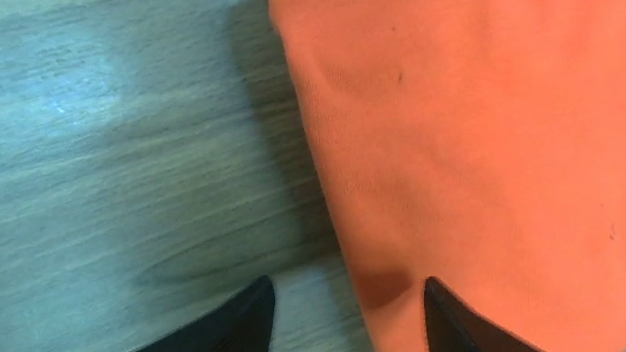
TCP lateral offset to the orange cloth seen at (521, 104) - Right by 5.5 centimetres
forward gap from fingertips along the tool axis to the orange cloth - 4.1 centimetres
